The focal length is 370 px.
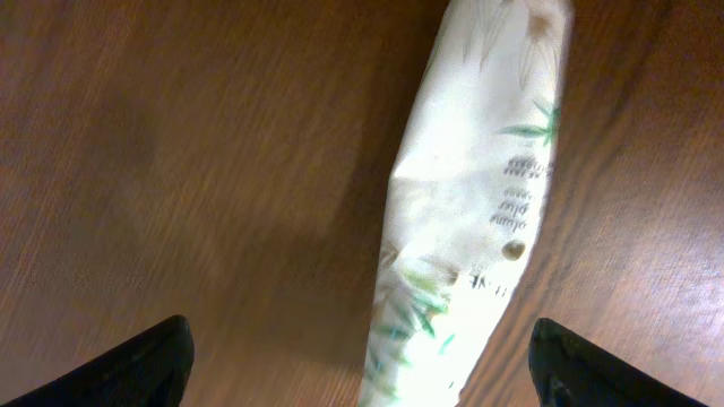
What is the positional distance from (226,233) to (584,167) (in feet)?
0.621

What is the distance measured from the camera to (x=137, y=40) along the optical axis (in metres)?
0.218

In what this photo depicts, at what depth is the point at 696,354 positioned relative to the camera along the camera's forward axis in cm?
16.8

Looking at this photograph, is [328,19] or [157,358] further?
[328,19]

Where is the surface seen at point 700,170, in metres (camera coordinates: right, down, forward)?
(0.162, -0.015, 0.172)

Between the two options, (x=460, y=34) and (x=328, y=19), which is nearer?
(x=460, y=34)

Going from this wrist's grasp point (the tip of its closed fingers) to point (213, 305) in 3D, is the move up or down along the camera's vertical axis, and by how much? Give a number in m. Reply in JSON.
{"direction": "down", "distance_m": 0.023}

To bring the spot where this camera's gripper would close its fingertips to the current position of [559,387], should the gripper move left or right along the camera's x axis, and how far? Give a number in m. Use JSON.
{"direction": "right", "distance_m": 0.045}

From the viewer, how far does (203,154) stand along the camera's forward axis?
20.8 centimetres

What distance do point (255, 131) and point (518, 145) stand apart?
136mm

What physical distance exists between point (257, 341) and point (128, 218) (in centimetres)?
10.4

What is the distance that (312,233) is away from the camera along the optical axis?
0.197m

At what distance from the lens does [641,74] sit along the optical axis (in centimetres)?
17.8

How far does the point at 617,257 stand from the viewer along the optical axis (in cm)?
17.5

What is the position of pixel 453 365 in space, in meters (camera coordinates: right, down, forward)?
(0.037, 0.064, 0.144)

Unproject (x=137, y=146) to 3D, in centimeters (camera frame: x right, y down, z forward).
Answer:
(-13.0, -3.3, 21.4)

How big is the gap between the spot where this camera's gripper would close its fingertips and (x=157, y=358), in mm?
46

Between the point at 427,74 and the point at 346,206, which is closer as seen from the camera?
the point at 427,74

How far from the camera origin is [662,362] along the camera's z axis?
0.170m

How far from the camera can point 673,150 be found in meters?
0.174

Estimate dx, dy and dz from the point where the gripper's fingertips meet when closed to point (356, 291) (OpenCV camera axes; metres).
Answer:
(-0.001, 0.012, 0.097)

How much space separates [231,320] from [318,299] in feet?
0.167

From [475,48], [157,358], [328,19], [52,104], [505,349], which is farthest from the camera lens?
[52,104]

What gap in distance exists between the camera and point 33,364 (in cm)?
21.6

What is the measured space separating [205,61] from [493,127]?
165 mm

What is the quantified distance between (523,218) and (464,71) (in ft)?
0.215

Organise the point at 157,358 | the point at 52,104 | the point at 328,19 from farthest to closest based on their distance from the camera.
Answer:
the point at 52,104 → the point at 328,19 → the point at 157,358
